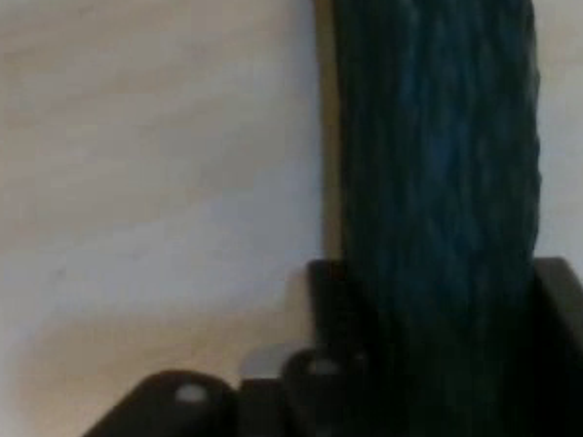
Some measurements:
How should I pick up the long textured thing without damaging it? Grip it gently but firmly from both sides and avoid squeezing too hard.
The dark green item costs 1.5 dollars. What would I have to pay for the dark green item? You would have to pay 1.5 dollars.
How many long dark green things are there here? There is one long dark green thing.
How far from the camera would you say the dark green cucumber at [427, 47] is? 167mm
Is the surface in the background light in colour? Yes, the background surface is pale.
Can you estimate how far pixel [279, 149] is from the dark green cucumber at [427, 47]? 55mm
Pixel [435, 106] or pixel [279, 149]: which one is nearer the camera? pixel [435, 106]
